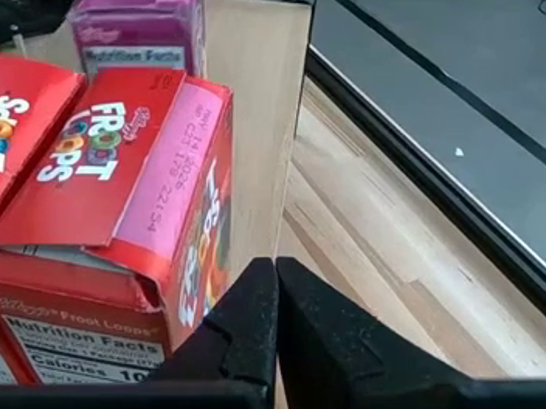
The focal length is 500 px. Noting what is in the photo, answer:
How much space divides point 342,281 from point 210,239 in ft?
1.011

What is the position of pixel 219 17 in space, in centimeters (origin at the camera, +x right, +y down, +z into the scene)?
(-4.5, -15.7, 41.7)

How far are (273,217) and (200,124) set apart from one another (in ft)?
0.506

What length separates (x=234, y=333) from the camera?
7.0 centimetres

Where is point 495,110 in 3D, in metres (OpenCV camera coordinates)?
(0.908, -0.387, 2.134)

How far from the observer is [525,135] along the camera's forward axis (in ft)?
6.667

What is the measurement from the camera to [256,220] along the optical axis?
27.2 cm

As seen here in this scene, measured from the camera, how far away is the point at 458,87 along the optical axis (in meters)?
2.234

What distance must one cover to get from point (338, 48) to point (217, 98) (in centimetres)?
240.7

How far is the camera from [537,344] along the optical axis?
0.407 meters

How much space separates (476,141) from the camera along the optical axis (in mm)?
1980

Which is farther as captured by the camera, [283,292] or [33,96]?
[33,96]

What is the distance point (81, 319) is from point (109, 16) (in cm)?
8.9

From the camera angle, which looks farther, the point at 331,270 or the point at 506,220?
the point at 506,220

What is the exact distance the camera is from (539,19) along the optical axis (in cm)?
271.6

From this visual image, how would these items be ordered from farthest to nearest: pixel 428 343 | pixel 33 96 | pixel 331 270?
pixel 331 270, pixel 428 343, pixel 33 96

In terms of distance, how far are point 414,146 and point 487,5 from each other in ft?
8.836

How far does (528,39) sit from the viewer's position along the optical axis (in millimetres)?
2566

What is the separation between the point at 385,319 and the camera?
408mm

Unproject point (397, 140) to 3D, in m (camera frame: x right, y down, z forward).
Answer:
(0.129, -0.068, 0.537)

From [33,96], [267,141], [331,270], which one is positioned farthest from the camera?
[331,270]

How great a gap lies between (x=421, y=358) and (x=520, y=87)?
2495mm

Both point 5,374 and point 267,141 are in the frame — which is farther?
point 267,141
